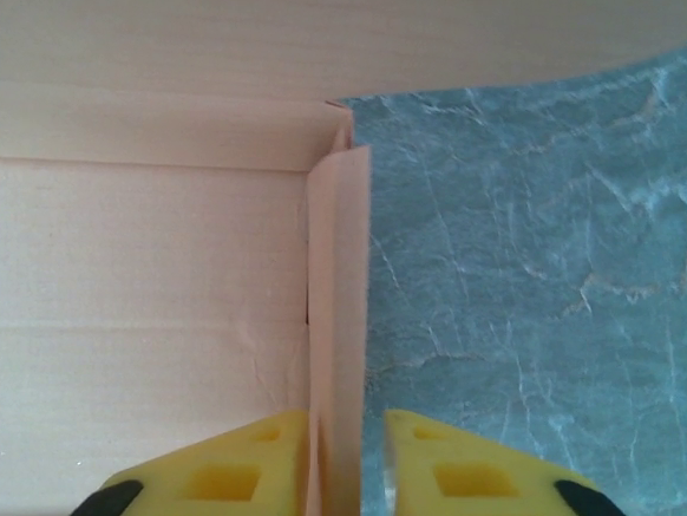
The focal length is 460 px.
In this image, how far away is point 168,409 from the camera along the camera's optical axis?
0.111 meters

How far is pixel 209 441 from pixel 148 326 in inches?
1.68

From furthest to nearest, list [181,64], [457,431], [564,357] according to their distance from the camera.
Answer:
[564,357]
[181,64]
[457,431]

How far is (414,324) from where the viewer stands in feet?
0.389

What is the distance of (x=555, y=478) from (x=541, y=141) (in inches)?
3.33

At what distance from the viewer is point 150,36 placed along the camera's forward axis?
10.4cm

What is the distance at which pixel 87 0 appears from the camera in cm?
10.1

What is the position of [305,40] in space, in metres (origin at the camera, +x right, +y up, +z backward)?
(-0.009, 0.051, -0.108)

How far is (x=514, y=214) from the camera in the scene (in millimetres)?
119

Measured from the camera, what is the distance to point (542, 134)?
118 mm

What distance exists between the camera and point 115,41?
0.103 m

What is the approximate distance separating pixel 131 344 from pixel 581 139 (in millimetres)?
124

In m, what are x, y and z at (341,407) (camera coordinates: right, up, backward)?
(0.000, -0.026, -0.079)

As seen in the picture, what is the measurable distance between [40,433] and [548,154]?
14.2 centimetres

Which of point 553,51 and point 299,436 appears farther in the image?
point 553,51

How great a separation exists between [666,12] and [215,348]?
5.69 inches

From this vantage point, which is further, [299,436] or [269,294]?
[269,294]

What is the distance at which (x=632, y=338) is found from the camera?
0.417 feet

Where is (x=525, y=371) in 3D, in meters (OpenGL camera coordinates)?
(0.049, -0.031, -0.124)

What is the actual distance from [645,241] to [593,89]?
1.72 inches

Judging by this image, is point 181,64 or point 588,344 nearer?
point 181,64

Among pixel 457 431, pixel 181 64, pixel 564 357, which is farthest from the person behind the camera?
pixel 564 357

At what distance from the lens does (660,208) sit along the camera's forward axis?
0.409 ft
